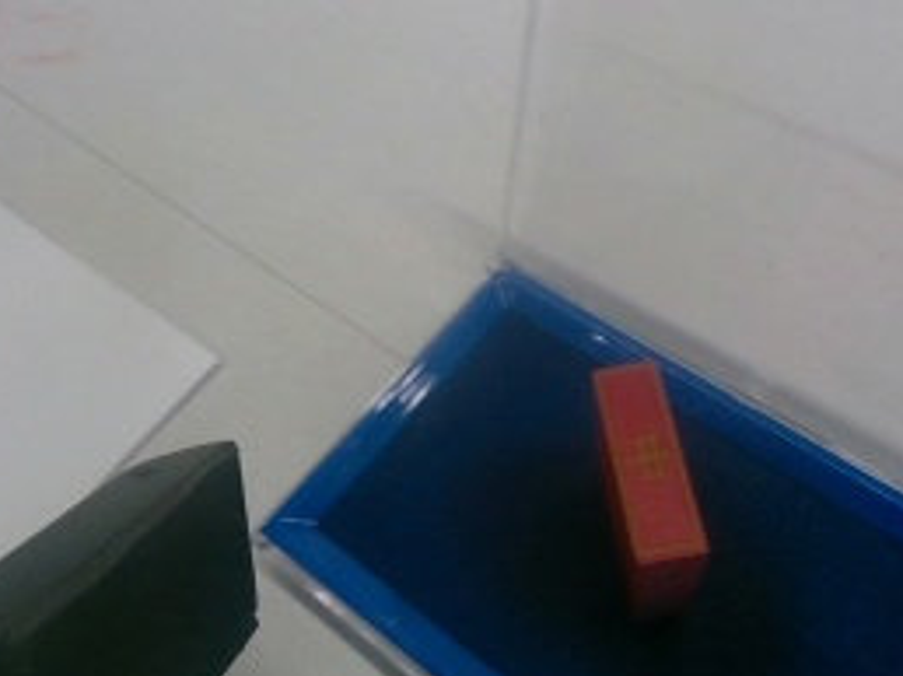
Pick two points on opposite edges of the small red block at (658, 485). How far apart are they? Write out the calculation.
Real size ≈ 1.2 cm
Opposite edges: (611, 495), (690, 480)
Size in the image = √((690 - 611)² + (495 - 480)²) = 80 px
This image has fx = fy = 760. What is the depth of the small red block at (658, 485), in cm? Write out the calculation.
Distance = focal length · real size / size in the image = 760 · 1.2 / 80 = 11.4 cm
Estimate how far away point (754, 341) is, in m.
0.187
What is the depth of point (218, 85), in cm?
24.6
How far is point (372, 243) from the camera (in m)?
0.211
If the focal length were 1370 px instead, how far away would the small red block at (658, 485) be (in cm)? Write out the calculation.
Distance = focal length · real size / size in the image = 1370 · 1.2 / 80 = 20.6 cm
